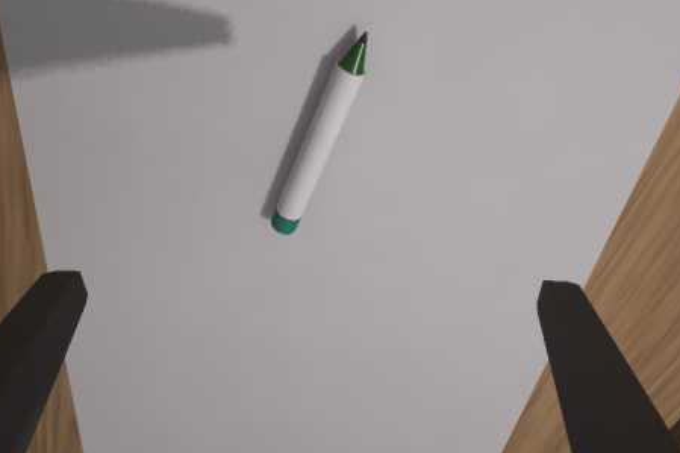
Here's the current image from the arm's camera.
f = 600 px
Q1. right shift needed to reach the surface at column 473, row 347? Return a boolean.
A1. true

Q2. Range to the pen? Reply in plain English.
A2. It's roughly 21.6 cm from the lens.

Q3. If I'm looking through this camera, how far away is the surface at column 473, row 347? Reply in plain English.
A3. It's roughly 29.7 cm from the lens.

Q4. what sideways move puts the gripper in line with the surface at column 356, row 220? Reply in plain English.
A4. Approximately 0.8 cm to the right.

